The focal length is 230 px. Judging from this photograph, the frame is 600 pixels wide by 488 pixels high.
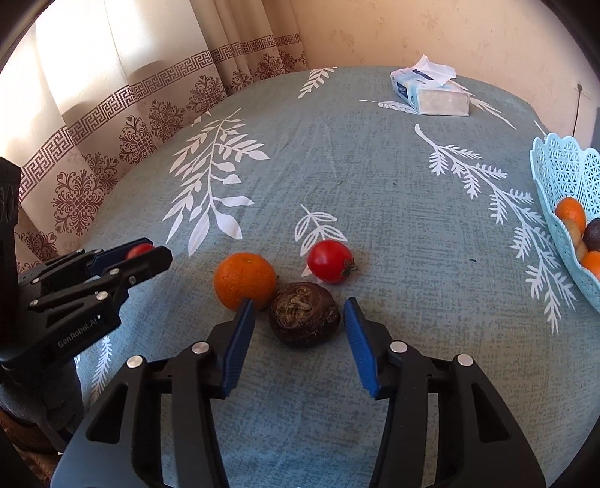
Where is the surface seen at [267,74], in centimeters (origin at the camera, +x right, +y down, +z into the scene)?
(-10.8, -62.9, 67.3)

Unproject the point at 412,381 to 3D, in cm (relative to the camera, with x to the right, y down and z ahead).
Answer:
(3.7, 4.3, 5.7)

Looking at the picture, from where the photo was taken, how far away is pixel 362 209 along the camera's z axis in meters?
0.18

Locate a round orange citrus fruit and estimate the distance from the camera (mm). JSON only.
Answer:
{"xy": [245, 285], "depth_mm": 125}

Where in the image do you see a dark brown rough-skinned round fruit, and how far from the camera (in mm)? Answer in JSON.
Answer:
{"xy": [304, 318], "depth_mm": 112}

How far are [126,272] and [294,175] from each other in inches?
6.93

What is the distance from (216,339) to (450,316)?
0.12 metres

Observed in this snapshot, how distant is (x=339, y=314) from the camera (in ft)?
0.39

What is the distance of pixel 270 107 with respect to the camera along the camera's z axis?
37.9cm

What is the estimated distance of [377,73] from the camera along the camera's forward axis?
0.37 meters

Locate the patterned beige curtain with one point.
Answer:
(111, 124)

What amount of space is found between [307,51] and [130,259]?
1215mm

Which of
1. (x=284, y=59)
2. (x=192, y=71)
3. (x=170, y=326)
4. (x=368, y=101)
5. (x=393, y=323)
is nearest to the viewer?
(x=393, y=323)

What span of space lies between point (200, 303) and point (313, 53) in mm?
1208

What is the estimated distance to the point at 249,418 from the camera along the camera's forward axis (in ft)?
0.32

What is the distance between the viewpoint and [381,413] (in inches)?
3.40

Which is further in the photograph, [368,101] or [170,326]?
[368,101]

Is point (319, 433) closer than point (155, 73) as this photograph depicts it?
Yes

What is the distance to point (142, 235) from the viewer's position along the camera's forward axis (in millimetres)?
231

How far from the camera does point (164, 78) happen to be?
0.42m
